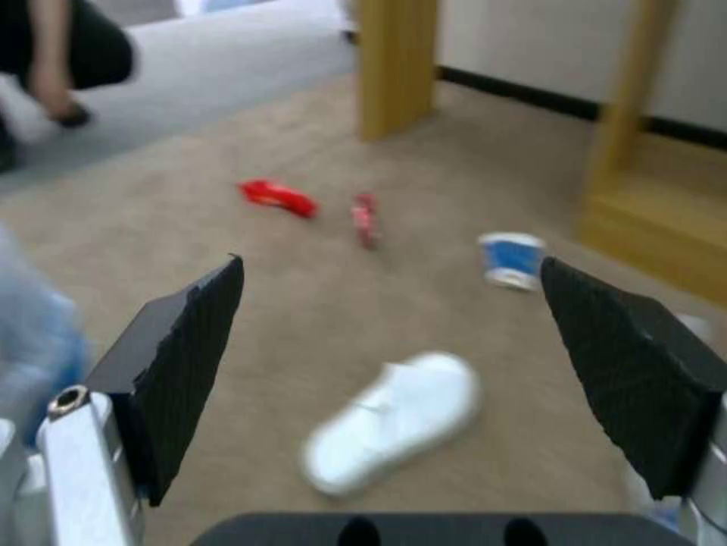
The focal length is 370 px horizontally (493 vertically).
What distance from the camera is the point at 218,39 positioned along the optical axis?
2487 millimetres

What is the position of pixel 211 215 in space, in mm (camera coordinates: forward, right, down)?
(917, -384, -106)

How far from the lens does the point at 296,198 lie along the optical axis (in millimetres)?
882

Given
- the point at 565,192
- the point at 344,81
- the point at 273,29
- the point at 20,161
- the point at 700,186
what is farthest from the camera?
the point at 273,29

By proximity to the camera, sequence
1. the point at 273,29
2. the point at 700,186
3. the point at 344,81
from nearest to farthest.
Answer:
the point at 700,186 → the point at 344,81 → the point at 273,29

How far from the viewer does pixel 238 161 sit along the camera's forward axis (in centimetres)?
112.5

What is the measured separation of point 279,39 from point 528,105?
172.4cm

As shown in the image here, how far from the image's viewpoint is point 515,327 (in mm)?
620

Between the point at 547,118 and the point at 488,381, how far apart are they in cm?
99.1

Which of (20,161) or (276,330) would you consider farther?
(20,161)

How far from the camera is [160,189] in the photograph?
102.5cm

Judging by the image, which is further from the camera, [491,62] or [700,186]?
[491,62]

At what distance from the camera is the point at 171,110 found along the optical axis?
4.950 feet

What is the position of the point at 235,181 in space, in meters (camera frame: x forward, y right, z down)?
(1.040, -0.368, -0.194)

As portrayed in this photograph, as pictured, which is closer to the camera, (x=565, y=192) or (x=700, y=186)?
(x=700, y=186)

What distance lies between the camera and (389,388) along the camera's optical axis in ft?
1.716

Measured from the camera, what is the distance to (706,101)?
40.00 inches

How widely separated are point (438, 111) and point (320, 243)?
2.541 feet

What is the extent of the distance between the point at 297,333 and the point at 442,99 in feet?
3.546

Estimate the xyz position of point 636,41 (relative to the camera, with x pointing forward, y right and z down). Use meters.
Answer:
(0.614, 0.470, -0.297)

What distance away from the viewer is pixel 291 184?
1.010 meters

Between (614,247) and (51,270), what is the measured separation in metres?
1.192

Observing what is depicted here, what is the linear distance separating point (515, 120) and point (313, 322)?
976mm
